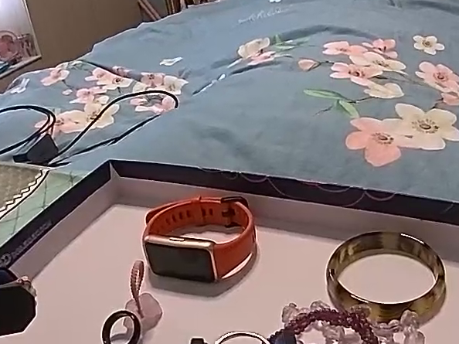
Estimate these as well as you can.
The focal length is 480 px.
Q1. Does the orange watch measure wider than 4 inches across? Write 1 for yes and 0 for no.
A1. 0

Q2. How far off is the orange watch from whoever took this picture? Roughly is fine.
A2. 10 inches.

